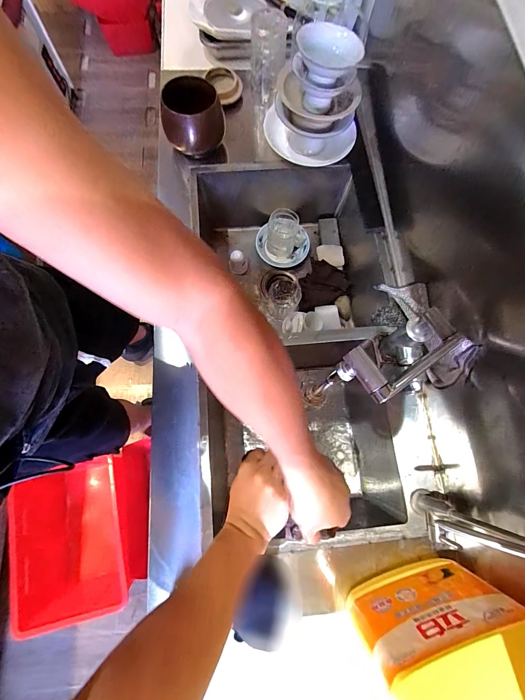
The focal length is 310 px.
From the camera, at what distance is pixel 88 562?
1.223 meters

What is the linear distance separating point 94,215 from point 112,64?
2.455m

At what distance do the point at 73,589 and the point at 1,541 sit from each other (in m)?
0.345

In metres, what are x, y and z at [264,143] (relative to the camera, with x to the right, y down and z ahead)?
(0.005, -0.519, 0.773)

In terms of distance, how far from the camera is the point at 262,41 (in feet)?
2.081

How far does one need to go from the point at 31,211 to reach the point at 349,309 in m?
0.743

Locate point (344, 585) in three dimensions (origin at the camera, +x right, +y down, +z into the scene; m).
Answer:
(0.132, 0.380, 0.495)

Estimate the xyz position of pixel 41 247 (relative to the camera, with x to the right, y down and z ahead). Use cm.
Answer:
(-14.3, -6.6, 19.9)

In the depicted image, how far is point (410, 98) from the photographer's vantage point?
2.306 feet

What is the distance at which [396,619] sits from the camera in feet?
1.277

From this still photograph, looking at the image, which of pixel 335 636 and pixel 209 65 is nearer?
pixel 335 636

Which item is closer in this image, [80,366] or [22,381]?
[22,381]

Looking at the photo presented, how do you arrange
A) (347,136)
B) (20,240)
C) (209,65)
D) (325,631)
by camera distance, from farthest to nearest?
(209,65) → (347,136) → (325,631) → (20,240)

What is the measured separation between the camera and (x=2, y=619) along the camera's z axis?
105.1cm

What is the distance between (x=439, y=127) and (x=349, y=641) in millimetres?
1005

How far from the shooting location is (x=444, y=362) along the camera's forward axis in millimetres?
515

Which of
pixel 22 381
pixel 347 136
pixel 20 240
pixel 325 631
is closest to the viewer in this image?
pixel 20 240

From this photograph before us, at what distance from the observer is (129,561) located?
1.093 m

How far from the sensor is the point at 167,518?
1.696 feet

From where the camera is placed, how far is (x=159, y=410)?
1.834 feet

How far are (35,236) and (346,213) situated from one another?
32.09 inches

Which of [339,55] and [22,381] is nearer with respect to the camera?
[22,381]

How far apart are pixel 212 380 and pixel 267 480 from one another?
0.588 ft
